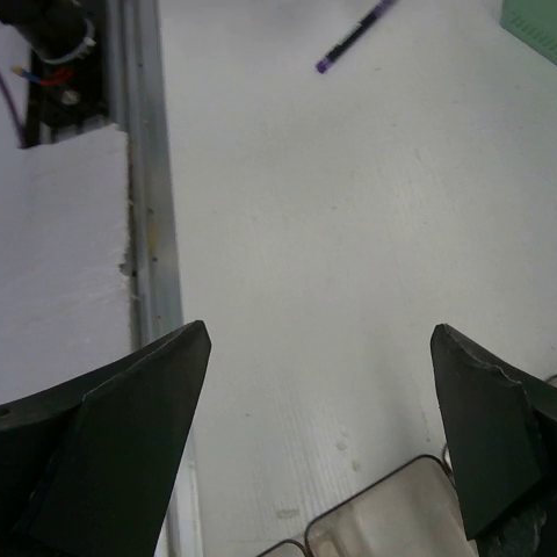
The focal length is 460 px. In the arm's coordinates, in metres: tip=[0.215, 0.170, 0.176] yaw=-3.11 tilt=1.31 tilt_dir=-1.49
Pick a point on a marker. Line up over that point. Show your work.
Marker: pixel (323, 66)
Spot straight below the gripper: (370, 410)
Gap right in the picture: about -0.036 m
Gap up in the picture: about 0.302 m
Picture right, in the arm's axes = (cos(yaw), sin(yaw)) = (cos(-3.11), sin(-3.11)) = (-1.000, -0.032)
Picture up, in the arm's axes = (-sin(yaw), cos(yaw)) = (0.032, -1.000)
Move = gap right * picture right + gap up * picture up = -0.036 * (-1.000, -0.032) + 0.302 * (0.032, -1.000) = (0.046, -0.301) m
New position = tip + move = (0.215, 0.170) + (0.046, -0.301) = (0.261, -0.131) m
Distance to move = sqrt(0.046^2 + (-0.301)^2) = 0.304 m
Lined up before the move (within 0.02 m)? 0.304 >= 0.02, so no
